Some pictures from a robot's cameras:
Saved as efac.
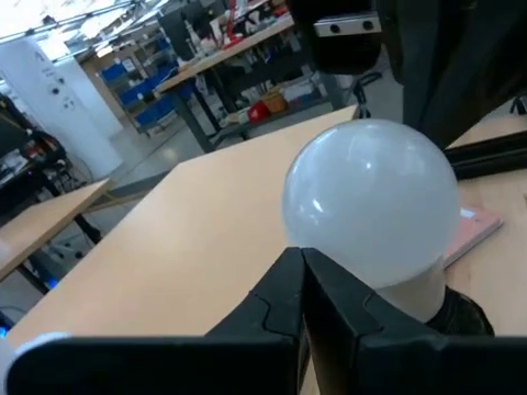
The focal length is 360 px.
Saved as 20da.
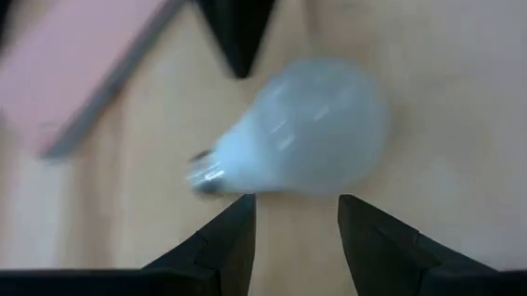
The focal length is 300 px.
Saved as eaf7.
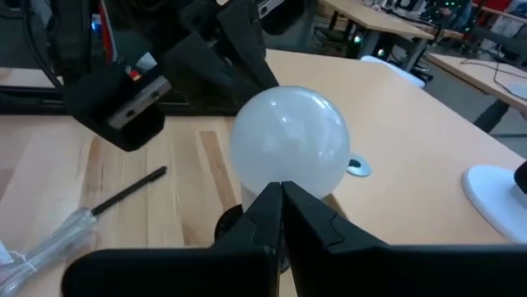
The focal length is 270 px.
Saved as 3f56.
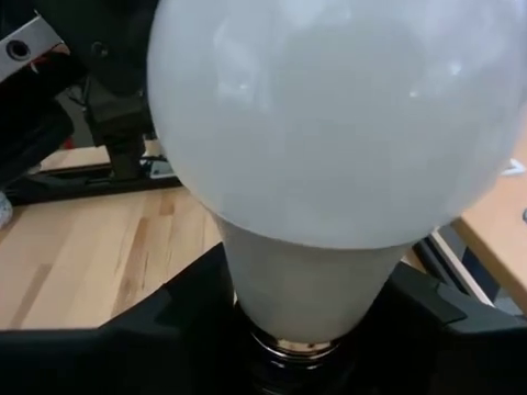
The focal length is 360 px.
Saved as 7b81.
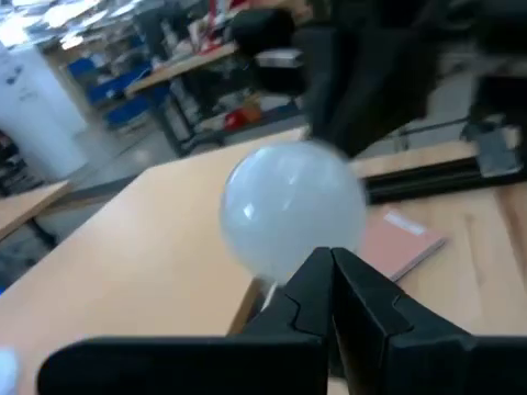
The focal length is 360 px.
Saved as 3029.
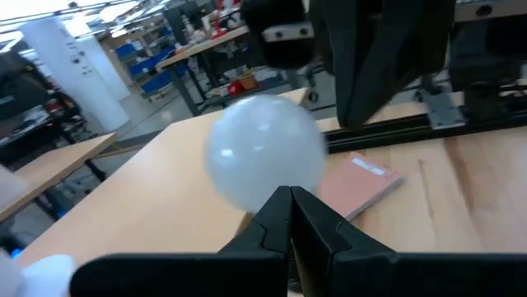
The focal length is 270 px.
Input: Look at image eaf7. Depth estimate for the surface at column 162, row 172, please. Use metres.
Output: 0.45
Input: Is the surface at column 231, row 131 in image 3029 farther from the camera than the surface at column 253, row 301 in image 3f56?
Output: Yes.
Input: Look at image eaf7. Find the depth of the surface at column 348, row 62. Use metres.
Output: 1.16
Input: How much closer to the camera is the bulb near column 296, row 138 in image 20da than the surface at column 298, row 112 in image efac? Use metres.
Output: 2.42
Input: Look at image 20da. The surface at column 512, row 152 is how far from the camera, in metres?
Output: 0.13
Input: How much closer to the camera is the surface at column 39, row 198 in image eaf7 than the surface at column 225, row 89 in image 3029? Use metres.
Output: 2.53
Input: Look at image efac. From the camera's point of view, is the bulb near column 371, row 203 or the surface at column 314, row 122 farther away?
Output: surface at column 314, row 122
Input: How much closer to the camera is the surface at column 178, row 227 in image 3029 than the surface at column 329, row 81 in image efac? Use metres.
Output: 1.65
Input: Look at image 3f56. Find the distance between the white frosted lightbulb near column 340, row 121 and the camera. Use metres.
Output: 0.04
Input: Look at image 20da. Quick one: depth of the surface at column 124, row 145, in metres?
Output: 0.20
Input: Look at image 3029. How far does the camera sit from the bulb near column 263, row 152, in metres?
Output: 0.11
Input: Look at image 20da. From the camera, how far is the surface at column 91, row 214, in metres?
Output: 0.19
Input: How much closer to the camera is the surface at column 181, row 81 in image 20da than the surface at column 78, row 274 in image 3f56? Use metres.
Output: 0.21
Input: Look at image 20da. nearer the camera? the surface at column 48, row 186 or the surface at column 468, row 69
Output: surface at column 468, row 69
